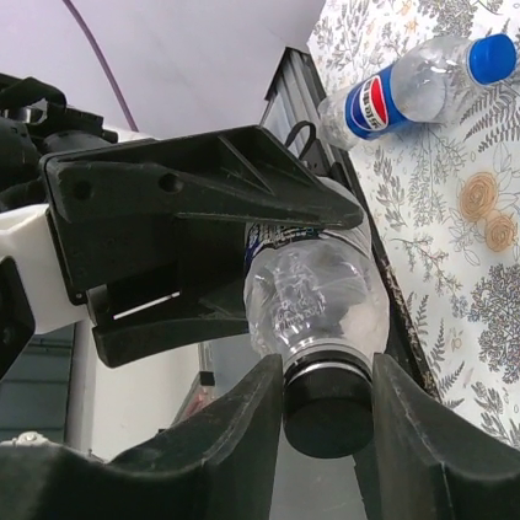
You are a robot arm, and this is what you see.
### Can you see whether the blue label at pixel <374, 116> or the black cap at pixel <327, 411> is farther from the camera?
I'd go with the blue label.

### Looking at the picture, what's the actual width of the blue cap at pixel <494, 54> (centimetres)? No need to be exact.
Somewhere near 3 cm.

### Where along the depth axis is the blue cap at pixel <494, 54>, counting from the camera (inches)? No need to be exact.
It's 13 in away.

